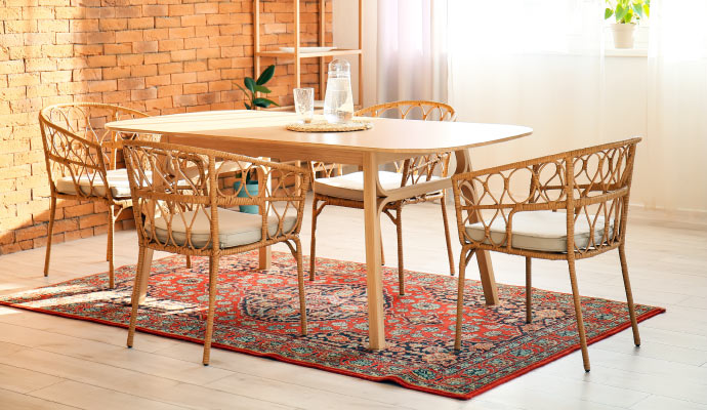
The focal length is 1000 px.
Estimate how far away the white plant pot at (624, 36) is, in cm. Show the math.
Edge pixels: (623, 23), (623, 49)
True size ~ 14.5 cm
Size in the image = 49 - 23 = 26 px
Distance from the camera = focal length * true size / size in the image = 1000 * 14.5 / 26 = 557.7 cm
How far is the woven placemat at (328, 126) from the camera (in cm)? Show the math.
Edge pixels: (285, 127), (371, 126)
True size ~ 30.7 cm
Size in the image = sqrt((371 - 285)**2 + (127 - 126)**2) = 86 px
Distance from the camera = focal length * true size / size in the image = 1000 * 30.7 / 86 = 357.0 cm
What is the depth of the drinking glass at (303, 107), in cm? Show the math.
Edge pixels: (305, 87), (305, 123)
True size ~ 13.7 cm
Size in the image = 123 - 87 = 36 px
Distance from the camera = focal length * true size / size in the image = 1000 * 13.7 / 36 = 380.6 cm
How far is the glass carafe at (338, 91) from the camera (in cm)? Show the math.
Edge pixels: (338, 59), (338, 123)
True size ~ 23.3 cm
Size in the image = 123 - 59 = 64 px
Distance from the camera = focal length * true size / size in the image = 1000 * 23.3 / 64 = 364.1 cm
